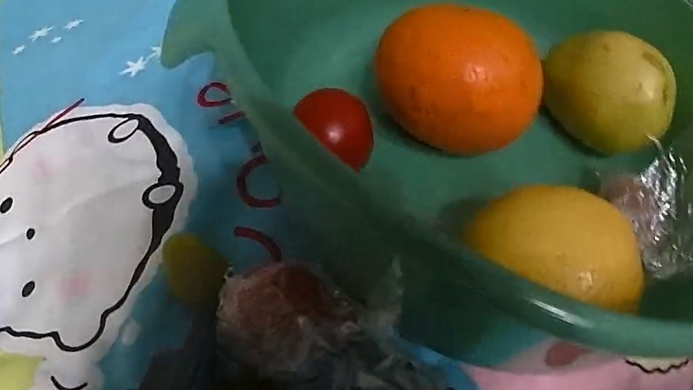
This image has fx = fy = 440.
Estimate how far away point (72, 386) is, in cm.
11.8
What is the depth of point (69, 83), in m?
0.194
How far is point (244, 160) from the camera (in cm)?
16.6
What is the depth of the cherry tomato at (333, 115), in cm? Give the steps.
Physical size ≈ 2.9 cm
Endpoints: (311, 92), (370, 152)
Size in pixels = sqrt((370 - 311)^2 + (152 - 92)^2) = 84 px
Depth = focal length * physical size / size in pixels = 440 * 2.9 / 84 = 15.2 cm
